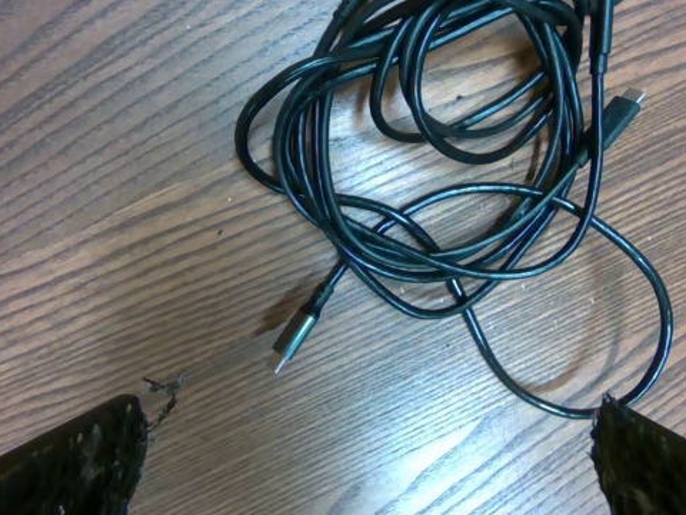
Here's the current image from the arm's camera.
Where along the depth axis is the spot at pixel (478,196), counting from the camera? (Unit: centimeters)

Estimated at 21.4cm.

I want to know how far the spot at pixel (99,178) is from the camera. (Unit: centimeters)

Depth: 19.8cm.

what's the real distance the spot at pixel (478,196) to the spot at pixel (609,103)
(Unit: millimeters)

roughly 68mm

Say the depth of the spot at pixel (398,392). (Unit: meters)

0.225m, roughly.

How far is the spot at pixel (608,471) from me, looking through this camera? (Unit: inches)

It's roughly 3.4in from the lens.

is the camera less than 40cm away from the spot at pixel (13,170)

yep

